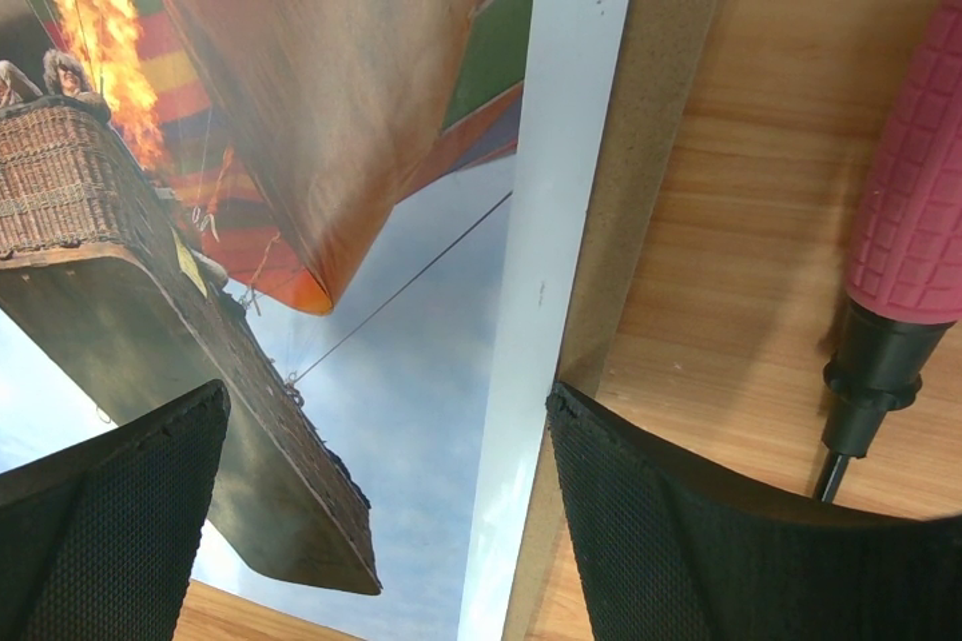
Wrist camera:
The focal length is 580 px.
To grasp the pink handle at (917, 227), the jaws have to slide right.
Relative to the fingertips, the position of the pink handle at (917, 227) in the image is higher.
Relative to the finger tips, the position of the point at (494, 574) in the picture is lower.
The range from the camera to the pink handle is 3.8 in.
